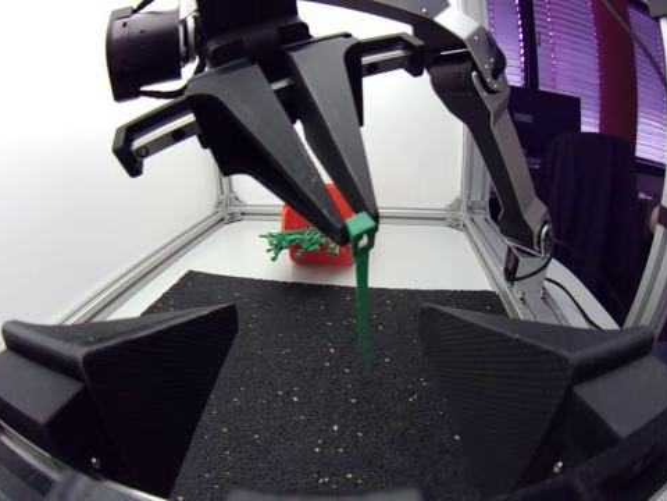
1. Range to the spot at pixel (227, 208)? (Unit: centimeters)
From the viewpoint of this photo, the spot at pixel (227, 208) is 91.1 centimeters away.
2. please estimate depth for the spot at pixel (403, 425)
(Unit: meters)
In this image, the depth of the spot at pixel (403, 425) is roughly 0.283 meters.
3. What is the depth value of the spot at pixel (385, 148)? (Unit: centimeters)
The spot at pixel (385, 148) sits 80.8 centimeters from the camera.
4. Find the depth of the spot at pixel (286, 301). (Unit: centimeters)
The spot at pixel (286, 301) sits 50.5 centimeters from the camera.
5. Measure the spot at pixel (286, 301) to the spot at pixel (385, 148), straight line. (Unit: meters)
The spot at pixel (286, 301) and the spot at pixel (385, 148) sit about 0.516 meters from each other.
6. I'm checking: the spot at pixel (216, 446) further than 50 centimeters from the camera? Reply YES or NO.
NO
